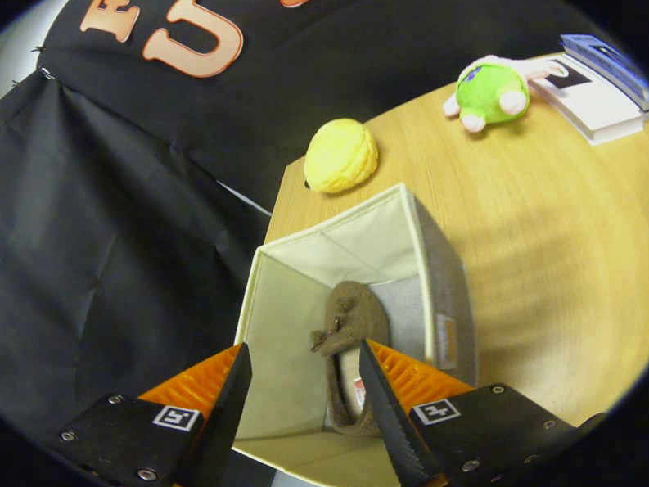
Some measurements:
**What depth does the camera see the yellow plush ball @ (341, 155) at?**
The depth is 449 mm.

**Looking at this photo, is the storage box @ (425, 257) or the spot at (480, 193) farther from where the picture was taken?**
The spot at (480, 193) is deeper.

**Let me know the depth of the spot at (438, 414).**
It's roughly 67 mm from the lens.

